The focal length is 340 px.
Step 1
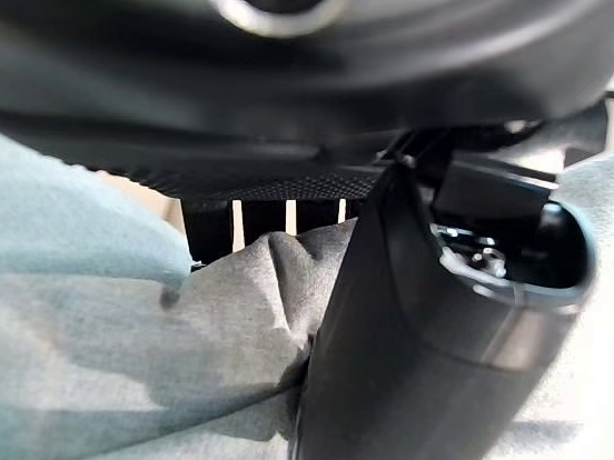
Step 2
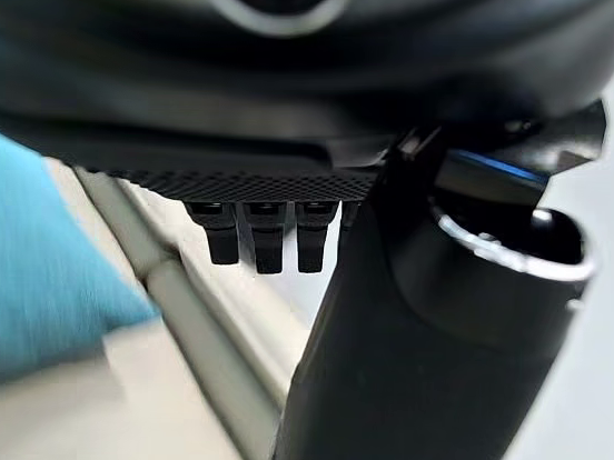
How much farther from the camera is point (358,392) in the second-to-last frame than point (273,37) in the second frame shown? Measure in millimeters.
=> 31 mm.
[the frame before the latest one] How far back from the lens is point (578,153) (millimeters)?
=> About 66 mm.
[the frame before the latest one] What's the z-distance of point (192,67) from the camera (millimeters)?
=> About 49 mm.
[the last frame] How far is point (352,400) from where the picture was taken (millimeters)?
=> About 72 mm.
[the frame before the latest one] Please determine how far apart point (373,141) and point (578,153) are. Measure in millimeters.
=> About 41 mm.
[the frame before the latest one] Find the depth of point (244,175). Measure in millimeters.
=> About 75 mm.
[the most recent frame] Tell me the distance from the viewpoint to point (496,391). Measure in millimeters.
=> About 62 mm.
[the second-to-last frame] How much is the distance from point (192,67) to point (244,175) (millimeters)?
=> About 28 mm.
